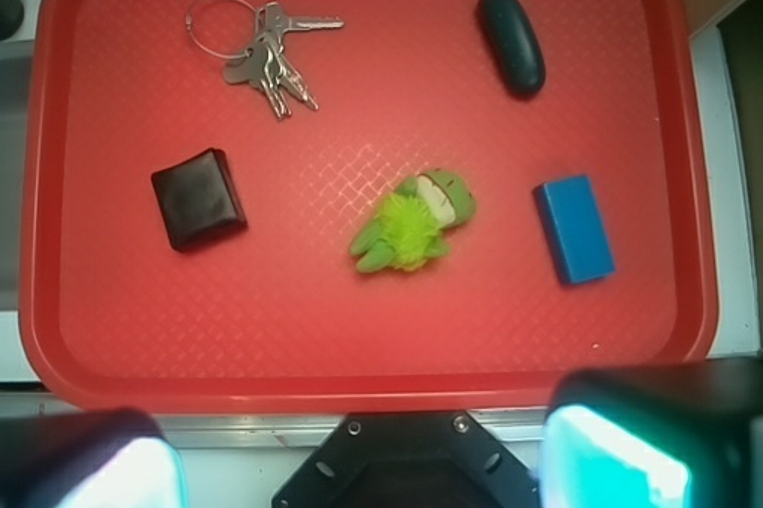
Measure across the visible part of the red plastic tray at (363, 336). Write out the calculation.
Physical span ≈ 40.2 cm
Edge pixels: (25, 170), (701, 161)
Span in the image = √((701 − 25)² + (170 − 161)²) = 676 px
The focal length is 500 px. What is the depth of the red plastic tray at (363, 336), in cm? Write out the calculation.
Depth = focal length × physical span / span in the image = 500 × 40.2 / 676 = 29.7 cm
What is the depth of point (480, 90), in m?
0.302
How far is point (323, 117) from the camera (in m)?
0.298
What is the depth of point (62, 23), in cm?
29.2
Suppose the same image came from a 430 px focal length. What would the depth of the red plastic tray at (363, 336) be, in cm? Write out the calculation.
Depth = focal length × physical span / span in the image = 430 × 40.2 / 676 = 25.6 cm
